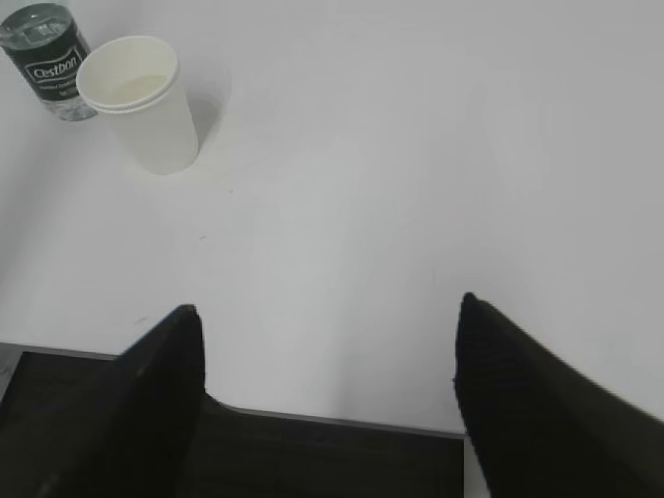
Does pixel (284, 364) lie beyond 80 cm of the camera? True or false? false
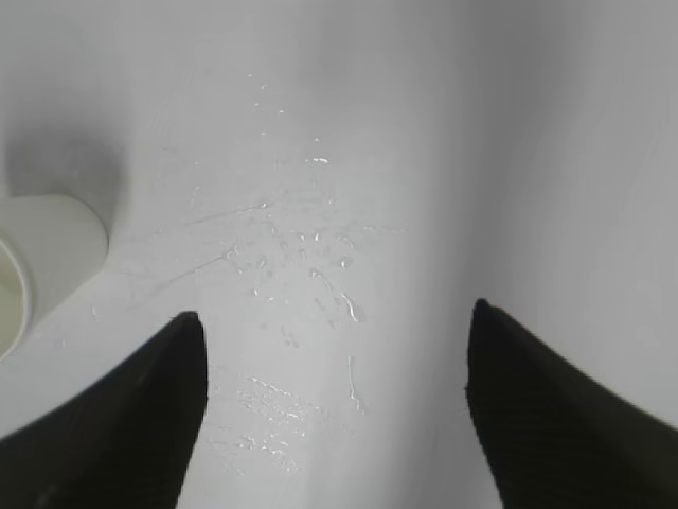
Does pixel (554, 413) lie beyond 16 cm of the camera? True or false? false
